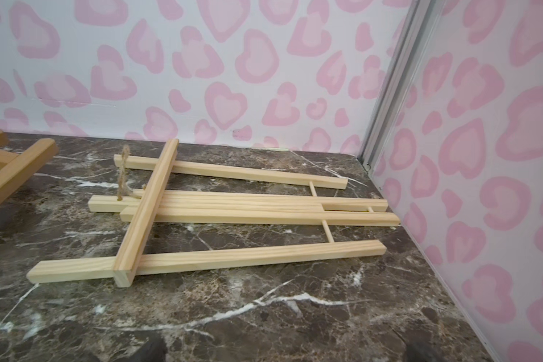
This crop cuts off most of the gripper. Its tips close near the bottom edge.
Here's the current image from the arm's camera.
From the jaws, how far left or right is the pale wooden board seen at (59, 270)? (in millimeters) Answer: left by 194 mm
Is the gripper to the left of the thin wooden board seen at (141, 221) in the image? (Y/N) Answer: N
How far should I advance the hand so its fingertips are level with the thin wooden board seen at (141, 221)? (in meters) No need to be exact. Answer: 0.14 m
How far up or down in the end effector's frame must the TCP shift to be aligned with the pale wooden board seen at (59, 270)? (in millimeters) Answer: down by 48 mm
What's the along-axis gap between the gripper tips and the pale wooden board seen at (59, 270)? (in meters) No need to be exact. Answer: 0.10 m
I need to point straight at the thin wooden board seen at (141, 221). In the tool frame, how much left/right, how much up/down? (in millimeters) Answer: left by 137 mm, then down by 24 mm
